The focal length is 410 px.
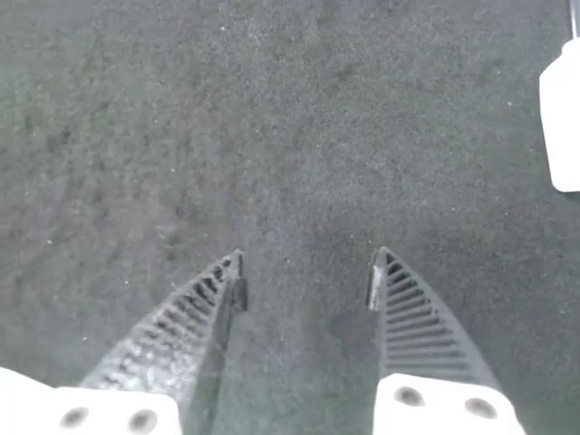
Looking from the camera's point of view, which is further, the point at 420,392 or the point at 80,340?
the point at 80,340

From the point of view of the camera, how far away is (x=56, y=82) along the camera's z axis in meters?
0.183

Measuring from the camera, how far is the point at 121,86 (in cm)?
17.9

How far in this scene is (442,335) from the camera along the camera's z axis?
3.69 inches

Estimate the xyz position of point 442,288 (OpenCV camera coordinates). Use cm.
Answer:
(5.7, 2.8, 14.9)

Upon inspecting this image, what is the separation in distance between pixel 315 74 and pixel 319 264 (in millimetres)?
78

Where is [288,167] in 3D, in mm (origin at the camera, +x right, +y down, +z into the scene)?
(1, -17, 164)

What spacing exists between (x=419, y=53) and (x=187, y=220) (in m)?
0.115

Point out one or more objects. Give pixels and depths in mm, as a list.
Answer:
- white socket (564, 127): 150 mm

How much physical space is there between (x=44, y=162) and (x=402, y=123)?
15.0cm

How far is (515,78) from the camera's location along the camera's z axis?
0.530 feet

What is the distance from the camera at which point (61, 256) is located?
16.7cm

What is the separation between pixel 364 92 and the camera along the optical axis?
16.7 centimetres

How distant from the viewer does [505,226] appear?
151 millimetres

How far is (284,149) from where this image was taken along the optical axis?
0.166m

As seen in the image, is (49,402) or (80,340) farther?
(80,340)

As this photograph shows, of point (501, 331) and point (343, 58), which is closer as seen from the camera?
point (501, 331)

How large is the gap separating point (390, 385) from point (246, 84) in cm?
13.3
